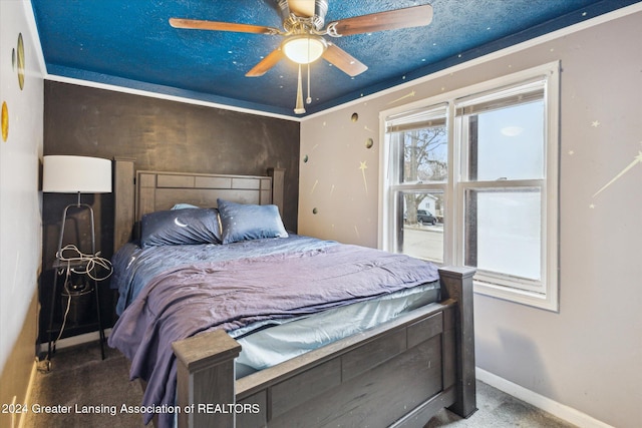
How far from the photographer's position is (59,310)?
8.57ft

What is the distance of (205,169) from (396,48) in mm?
2184

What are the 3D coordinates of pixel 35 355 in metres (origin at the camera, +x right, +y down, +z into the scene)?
(-2.00, 0.99, 2.22)

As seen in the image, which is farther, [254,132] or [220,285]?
[254,132]

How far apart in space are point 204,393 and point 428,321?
117 centimetres

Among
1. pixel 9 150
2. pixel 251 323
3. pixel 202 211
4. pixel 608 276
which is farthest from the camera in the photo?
pixel 202 211

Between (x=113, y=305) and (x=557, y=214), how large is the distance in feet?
11.4

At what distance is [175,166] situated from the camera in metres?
3.18

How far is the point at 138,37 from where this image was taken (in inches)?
84.3

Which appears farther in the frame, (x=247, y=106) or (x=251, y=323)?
(x=247, y=106)

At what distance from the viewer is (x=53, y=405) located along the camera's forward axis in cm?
186

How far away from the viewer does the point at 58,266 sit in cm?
231

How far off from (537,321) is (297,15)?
88.7 inches

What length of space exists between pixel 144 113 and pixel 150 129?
151 millimetres

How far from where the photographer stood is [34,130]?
2074 mm

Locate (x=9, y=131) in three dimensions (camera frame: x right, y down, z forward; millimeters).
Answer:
(-1293, -342, 1316)

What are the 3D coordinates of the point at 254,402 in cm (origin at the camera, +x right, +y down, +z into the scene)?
(-21, 60, 101)

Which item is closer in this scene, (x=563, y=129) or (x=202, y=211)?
(x=563, y=129)

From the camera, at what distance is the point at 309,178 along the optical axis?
154 inches

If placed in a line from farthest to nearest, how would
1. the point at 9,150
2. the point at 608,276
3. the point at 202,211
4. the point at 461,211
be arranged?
the point at 202,211, the point at 461,211, the point at 608,276, the point at 9,150

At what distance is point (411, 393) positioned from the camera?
156 cm

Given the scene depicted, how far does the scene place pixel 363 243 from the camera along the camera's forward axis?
10.4ft

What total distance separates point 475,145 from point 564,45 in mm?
755
